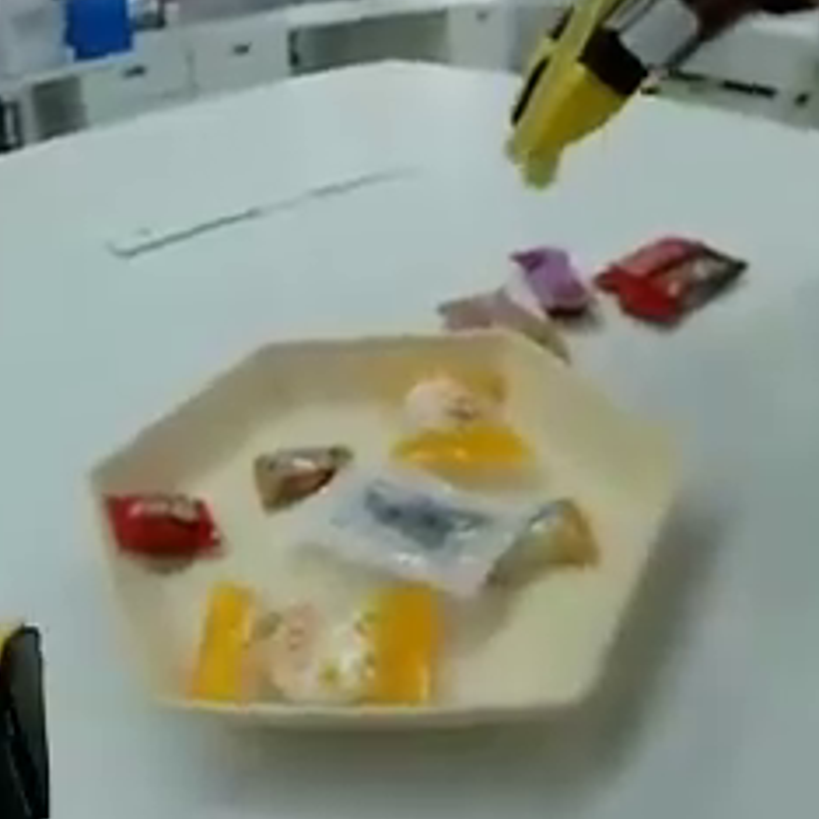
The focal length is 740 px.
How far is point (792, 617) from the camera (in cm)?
22.8
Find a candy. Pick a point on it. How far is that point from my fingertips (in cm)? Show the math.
Where the fingertips would meet: at (441, 613), depth ≈ 12.4 cm
Candy: at (295, 470), depth ≈ 29.2 cm
Ahead = object depth − fingertip depth = 29.2 − 12.4 = 16.8 cm
Right of the fingertips ≈ -6.2 cm
Down from the fingertips ≈ 0.7 cm
Total distance = √(ahead² + right² + down²) = √(16.8² + (-6.2)² + 0.7²) = 17.9 cm
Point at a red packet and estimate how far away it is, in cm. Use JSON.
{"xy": [670, 274], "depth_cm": 43.5}
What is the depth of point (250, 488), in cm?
29.2
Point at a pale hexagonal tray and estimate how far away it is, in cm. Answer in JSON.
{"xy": [530, 645], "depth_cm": 22.0}
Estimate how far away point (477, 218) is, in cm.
57.6
